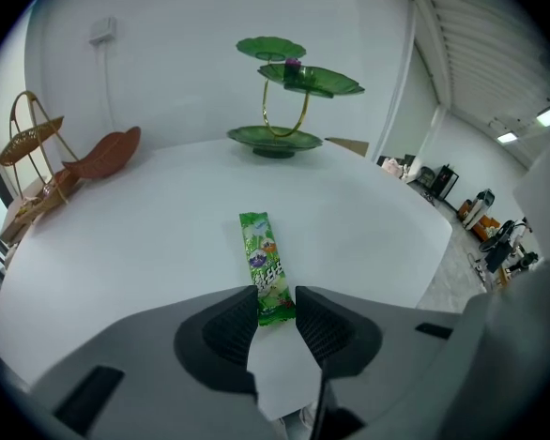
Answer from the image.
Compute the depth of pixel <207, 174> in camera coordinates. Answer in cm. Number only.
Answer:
25.1
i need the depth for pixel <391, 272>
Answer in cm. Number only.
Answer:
13.0
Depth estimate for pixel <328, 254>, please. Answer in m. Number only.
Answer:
0.144
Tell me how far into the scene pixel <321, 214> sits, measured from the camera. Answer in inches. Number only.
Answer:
7.6
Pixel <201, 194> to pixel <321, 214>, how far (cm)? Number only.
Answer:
18.2
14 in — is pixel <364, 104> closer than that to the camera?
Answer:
Nope.
